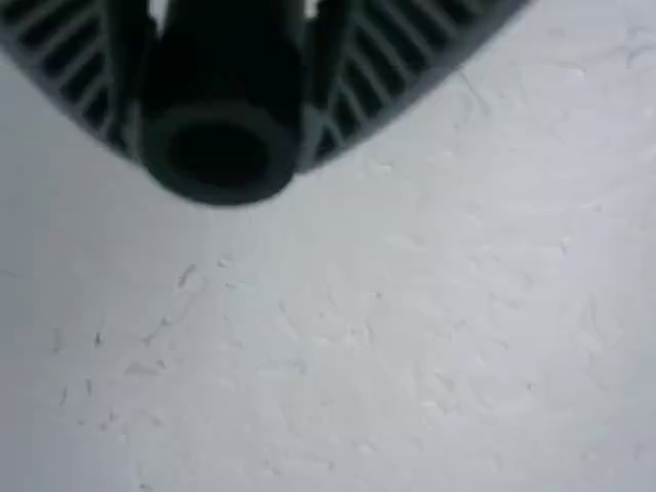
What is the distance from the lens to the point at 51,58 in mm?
72

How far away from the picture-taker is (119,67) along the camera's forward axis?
0.259ft

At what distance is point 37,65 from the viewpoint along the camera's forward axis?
0.07 meters

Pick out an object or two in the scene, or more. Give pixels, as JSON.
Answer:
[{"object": "black sleeve", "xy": [217, 154]}]
